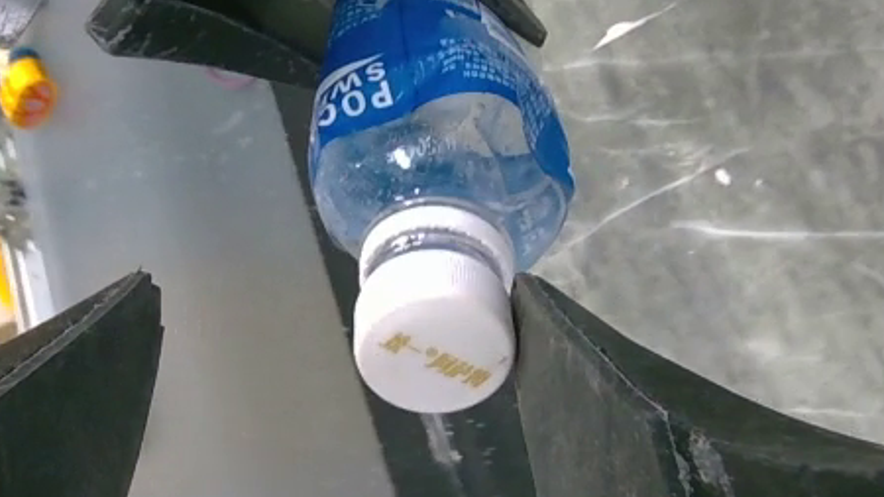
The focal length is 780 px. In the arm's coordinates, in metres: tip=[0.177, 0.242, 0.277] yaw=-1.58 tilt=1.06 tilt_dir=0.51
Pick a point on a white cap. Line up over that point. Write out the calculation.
White cap: at (433, 338)
Spot straight below the gripper: (747, 228)
Gap right in the picture ≈ 0.021 m, ignoring height (the point only appears left of the landing spot because of the viewpoint)
Gap up in the picture ≈ -0.007 m
Picture right, in the arm's axes = (cos(yaw), sin(yaw)) = (cos(-1.58), sin(-1.58)) = (-0.009, -1.000)
Picture up, in the arm's axes = (-sin(yaw), cos(yaw)) = (1.000, -0.009)
Move = gap right × picture right + gap up × picture up = 0.021 × (-0.009, -1.000) + (-0.007) × (1.000, -0.009) = (-0.007, -0.021) m
Goal = tip + move = (0.177, 0.242) + (-0.007, -0.021) = (0.170, 0.221) m
Length of the move = √((-0.007)² + (-0.021)²) = 0.022 m
Lined up before the move (within 0.02 m)? 0.022 ≥ 0.02, so no
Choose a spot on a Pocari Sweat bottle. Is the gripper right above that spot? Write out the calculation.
Pocari Sweat bottle: at (441, 152)
Spot straight below the gripper: (747, 228)
Gap right in the picture ≈ 0.005 m, ignoring height (the point only appears left of the landing spot because of the viewpoint)
Gap up in the picture ≈ 0.027 m
Picture right, in the arm's axes = (cos(yaw), sin(yaw)) = (cos(-1.58), sin(-1.58)) = (-0.009, -1.000)
Picture up, in the arm's axes = (-sin(yaw), cos(yaw)) = (1.000, -0.009)
Move = gap right × picture right + gap up × picture up = 0.005 × (-0.009, -1.000) + 0.027 × (1.000, -0.009) = (0.027, -0.005) m
Goal = tip + move = (0.177, 0.242) + (0.027, -0.005) = (0.204, 0.237) m
Length of the move = √(0.027² + (-0.005)²) = 0.027 m
Lined up (within 0.02 m)? 0.027 ≥ 0.02, so no
